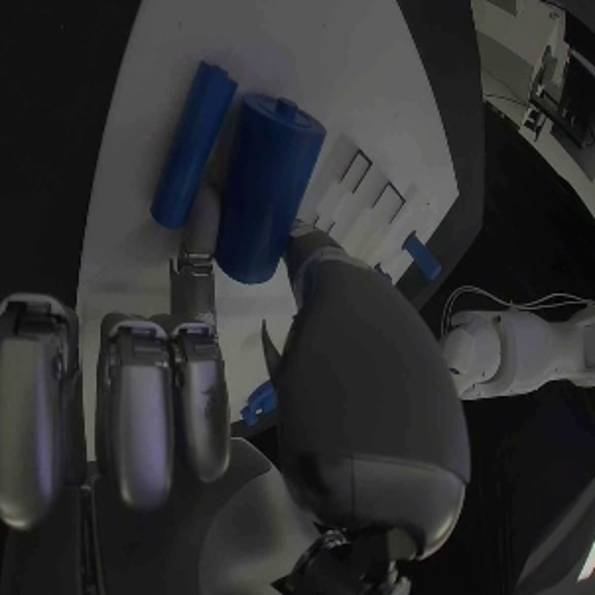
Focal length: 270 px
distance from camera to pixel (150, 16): 6 centimeters
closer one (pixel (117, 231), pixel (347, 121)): pixel (117, 231)
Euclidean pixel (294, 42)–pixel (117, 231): 10 centimeters
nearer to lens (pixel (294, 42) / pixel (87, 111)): pixel (87, 111)
